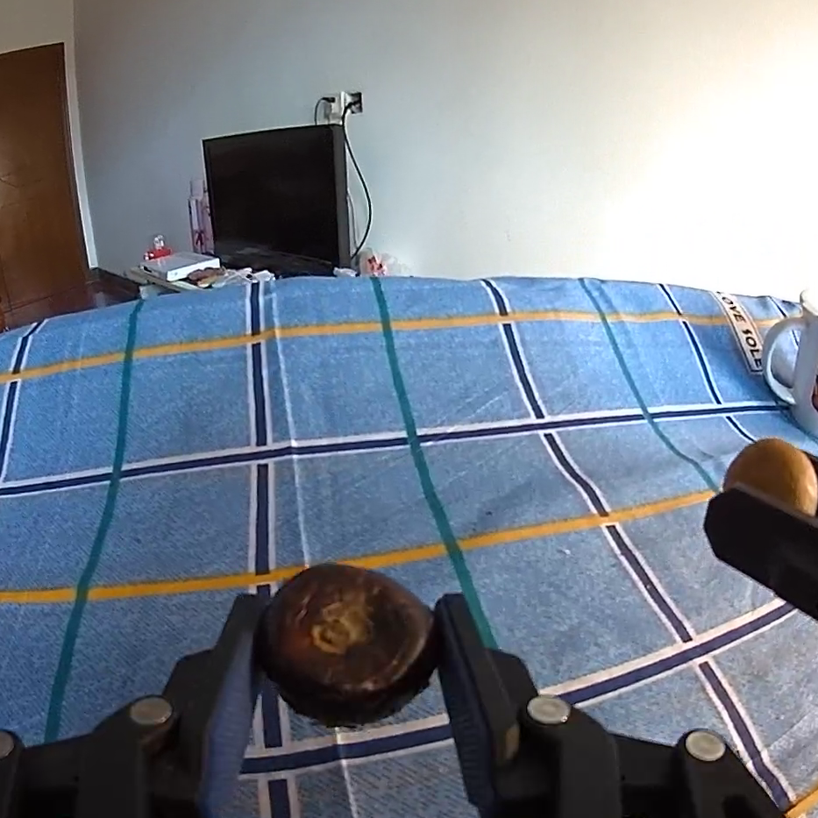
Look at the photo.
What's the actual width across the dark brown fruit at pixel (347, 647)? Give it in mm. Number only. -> 34
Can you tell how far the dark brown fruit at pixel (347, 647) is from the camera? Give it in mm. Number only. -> 101
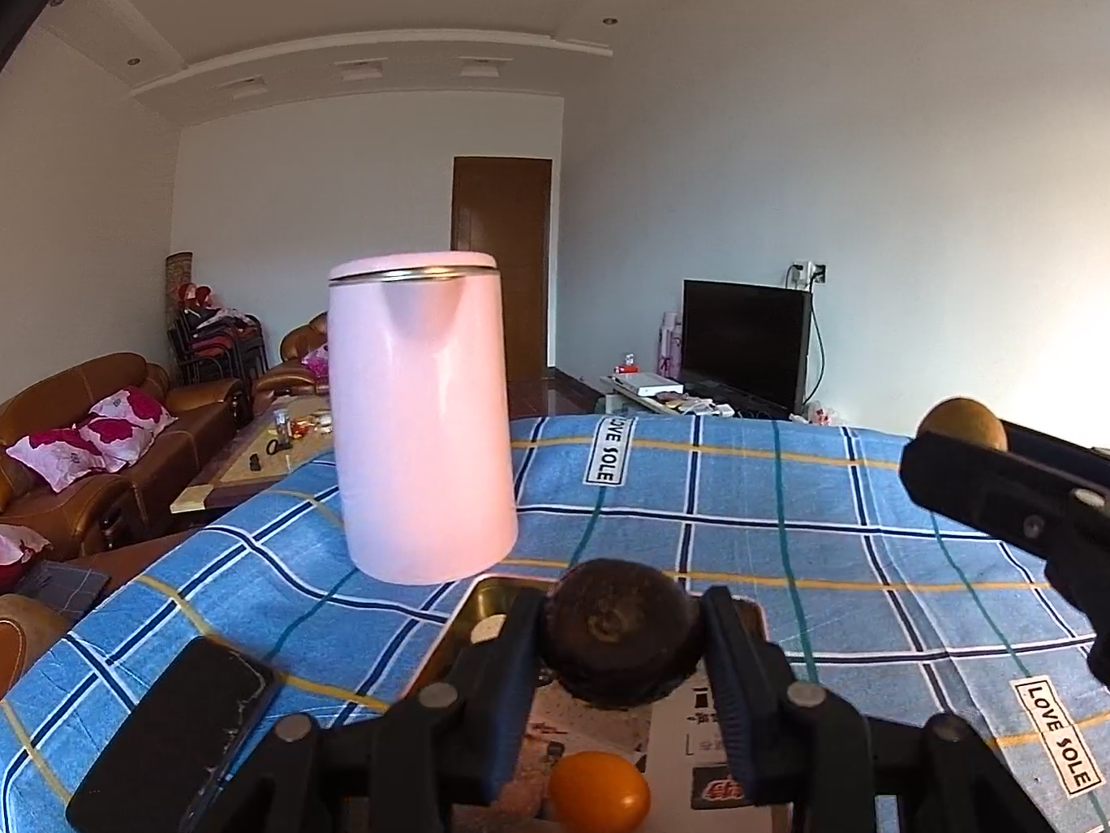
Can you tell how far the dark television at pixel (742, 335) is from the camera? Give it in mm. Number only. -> 1846
